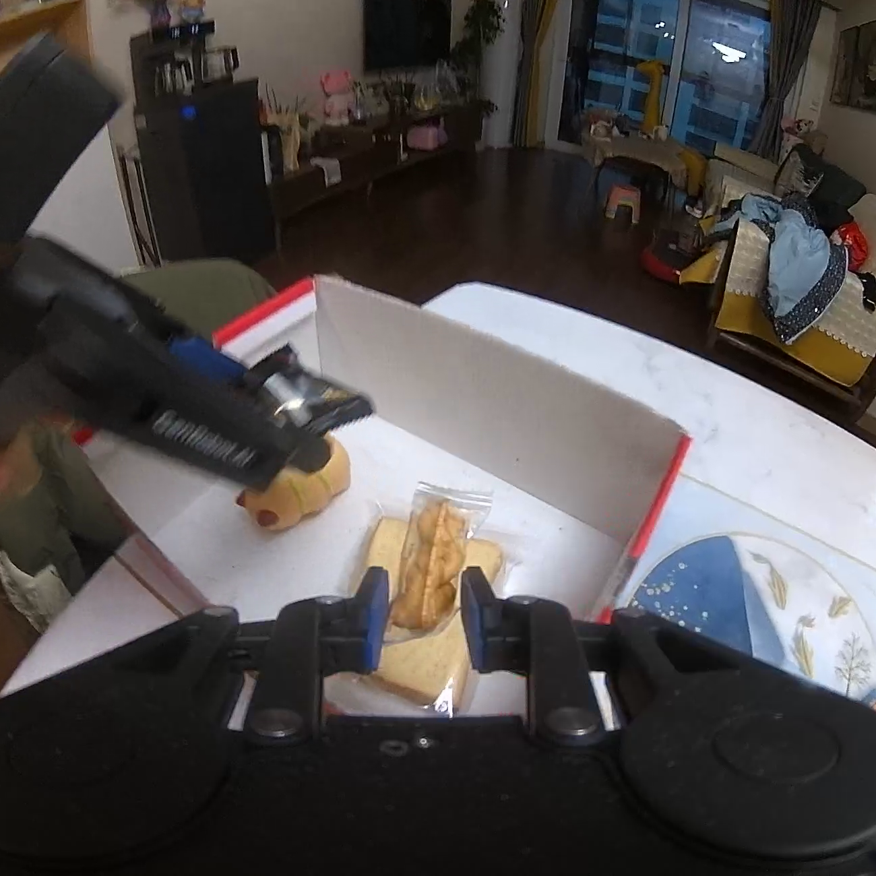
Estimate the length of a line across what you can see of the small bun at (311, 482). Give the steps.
Actual size ≈ 7.3 cm
Edges: (254, 519), (349, 458)
Apparent size = √((349 - 254)² + (519 - 458)²) = 113 px
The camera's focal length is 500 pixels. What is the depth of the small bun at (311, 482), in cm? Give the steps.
Distance = focal length · actual size / apparent size = 500 · 7.3 / 113 = 32.3 cm
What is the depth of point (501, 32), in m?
3.027
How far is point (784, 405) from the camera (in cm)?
43.9
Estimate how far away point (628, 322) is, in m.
1.854
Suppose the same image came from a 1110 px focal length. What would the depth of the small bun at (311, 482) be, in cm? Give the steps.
Distance = focal length · actual size / apparent size = 1110 · 7.3 / 113 = 71.7 cm
